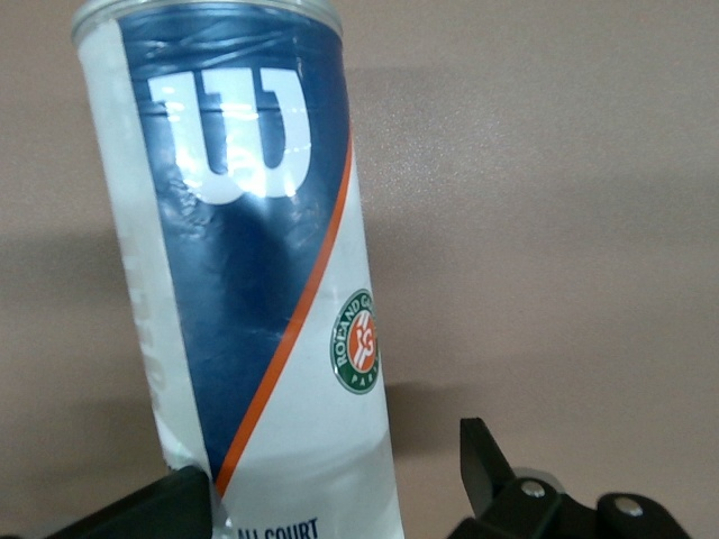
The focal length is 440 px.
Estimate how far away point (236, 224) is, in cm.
10.7
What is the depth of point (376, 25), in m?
0.168
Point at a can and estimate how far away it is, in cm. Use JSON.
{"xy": [248, 282], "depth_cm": 11.0}
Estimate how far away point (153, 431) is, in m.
0.183
